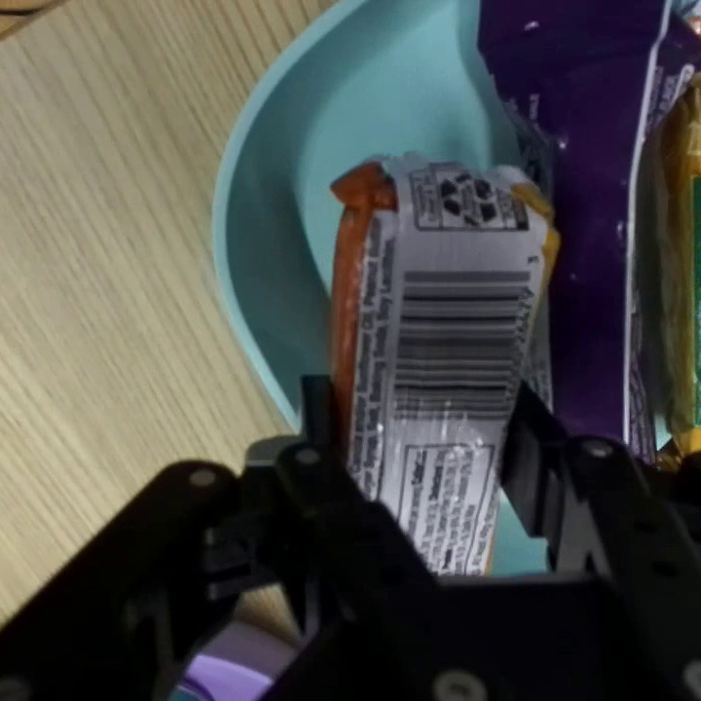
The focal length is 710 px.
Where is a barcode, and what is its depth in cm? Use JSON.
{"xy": [463, 308], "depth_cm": 13.5}
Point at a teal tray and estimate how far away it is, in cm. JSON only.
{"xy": [373, 89], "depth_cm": 18.3}
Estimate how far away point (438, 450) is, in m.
0.15
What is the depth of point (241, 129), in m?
0.16
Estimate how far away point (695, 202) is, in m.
0.15
